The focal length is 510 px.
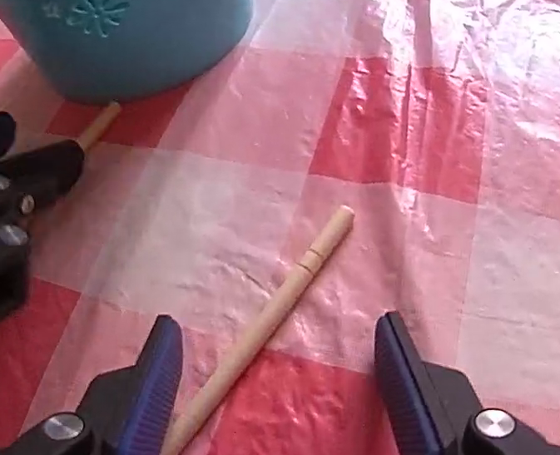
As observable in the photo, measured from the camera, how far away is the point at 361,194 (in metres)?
0.153

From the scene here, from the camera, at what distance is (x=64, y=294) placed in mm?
149

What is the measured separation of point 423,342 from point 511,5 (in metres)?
0.153

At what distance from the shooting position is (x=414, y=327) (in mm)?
129

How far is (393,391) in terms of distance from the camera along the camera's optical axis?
0.345 ft

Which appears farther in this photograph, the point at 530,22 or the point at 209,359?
the point at 530,22

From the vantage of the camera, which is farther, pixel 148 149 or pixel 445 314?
pixel 148 149

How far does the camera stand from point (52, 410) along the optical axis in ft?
0.425

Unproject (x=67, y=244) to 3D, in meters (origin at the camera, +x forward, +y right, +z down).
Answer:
(0.159, -0.070, 0.006)

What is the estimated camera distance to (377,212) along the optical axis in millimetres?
149

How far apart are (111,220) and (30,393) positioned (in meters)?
0.062

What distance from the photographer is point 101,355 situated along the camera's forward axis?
0.450ft

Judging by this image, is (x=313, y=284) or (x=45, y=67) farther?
(x=45, y=67)

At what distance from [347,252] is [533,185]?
63 mm

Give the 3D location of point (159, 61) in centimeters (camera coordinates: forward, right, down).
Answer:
(17.7, -4.4, -6.0)

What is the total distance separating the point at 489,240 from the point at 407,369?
58 mm

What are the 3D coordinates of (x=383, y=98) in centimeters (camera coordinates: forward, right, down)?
(17.1, 3.6, -4.5)

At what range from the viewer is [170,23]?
0.166 meters

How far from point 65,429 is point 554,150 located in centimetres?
15.9

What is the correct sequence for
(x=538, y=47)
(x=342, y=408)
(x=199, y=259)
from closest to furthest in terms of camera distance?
(x=342, y=408) → (x=199, y=259) → (x=538, y=47)

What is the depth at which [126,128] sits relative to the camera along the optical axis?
0.183m

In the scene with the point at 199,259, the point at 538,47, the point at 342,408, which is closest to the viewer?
the point at 342,408

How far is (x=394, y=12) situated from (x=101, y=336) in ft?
0.545
